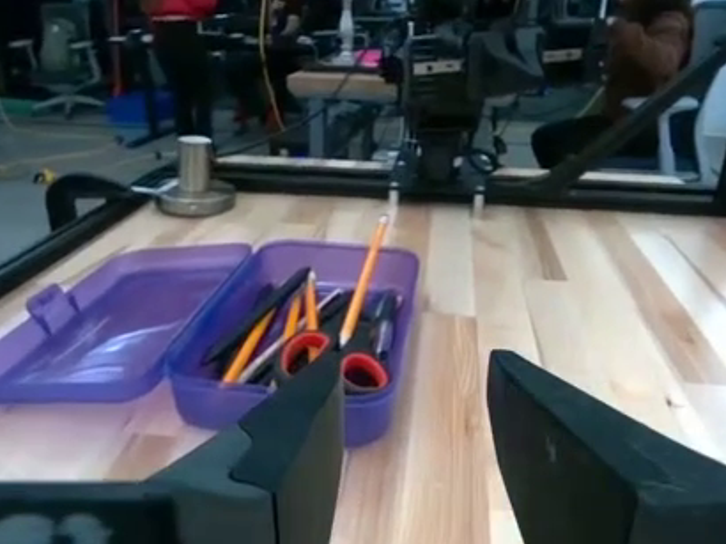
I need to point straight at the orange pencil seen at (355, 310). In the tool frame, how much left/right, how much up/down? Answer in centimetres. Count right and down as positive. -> [-2.1, 10.3]
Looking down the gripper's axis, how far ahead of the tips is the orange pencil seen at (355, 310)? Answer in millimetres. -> 273
